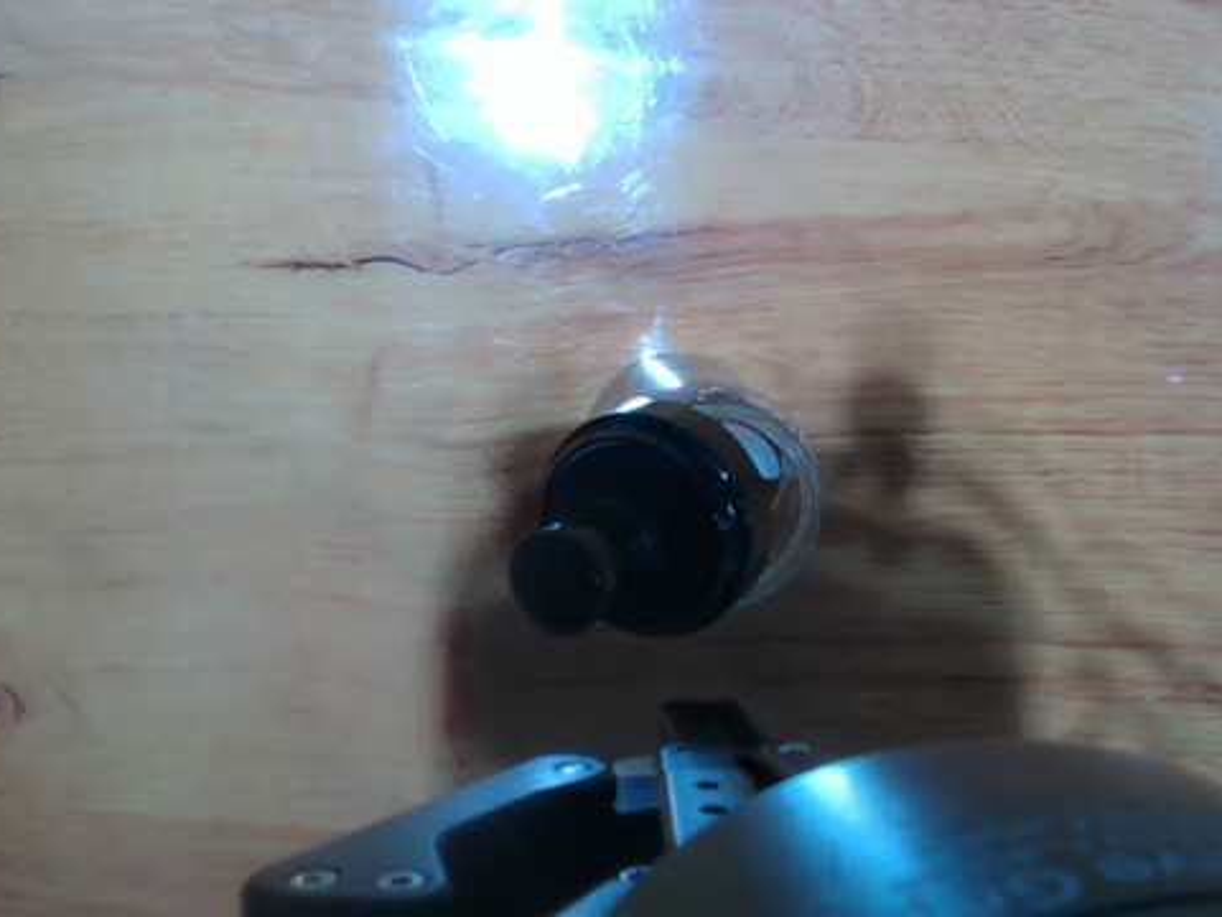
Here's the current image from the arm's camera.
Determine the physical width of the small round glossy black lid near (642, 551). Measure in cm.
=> 5.9 cm
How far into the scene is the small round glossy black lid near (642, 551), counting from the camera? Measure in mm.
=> 293 mm
